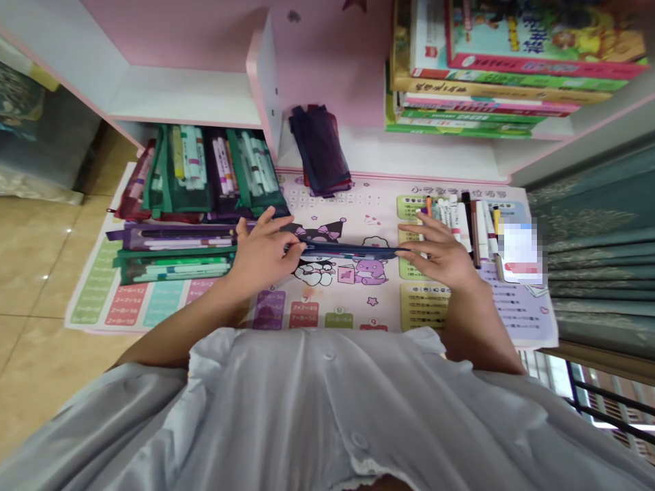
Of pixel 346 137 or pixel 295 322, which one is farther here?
pixel 346 137

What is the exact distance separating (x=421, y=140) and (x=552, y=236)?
92.9 cm

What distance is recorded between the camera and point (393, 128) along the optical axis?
1.038 feet

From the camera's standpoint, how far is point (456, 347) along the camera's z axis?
1.065ft

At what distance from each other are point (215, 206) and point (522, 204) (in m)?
0.604

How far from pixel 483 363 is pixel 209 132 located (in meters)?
0.630

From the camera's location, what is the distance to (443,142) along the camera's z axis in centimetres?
49.1

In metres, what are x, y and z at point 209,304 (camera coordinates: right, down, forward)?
(-0.141, 0.093, 0.243)

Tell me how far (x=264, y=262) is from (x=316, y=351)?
0.446ft

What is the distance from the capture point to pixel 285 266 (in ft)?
0.834

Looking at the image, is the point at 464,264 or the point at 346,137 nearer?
the point at 464,264

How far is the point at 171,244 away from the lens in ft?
1.099

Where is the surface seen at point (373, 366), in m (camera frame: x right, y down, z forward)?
(0.043, 0.151, 0.203)

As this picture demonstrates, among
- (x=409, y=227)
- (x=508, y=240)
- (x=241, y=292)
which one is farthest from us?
(x=508, y=240)

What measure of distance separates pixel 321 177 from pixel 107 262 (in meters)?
0.421

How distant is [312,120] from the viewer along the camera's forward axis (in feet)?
1.374

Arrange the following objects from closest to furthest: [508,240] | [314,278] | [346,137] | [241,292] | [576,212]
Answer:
[241,292]
[314,278]
[508,240]
[346,137]
[576,212]

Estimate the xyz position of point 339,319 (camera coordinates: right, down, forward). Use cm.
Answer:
(1.9, 16.5, 36.0)

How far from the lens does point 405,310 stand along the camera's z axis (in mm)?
378

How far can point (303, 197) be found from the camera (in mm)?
414

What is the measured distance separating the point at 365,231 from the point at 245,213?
0.222m

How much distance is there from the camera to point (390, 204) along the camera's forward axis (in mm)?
432

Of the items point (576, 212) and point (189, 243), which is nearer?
point (189, 243)
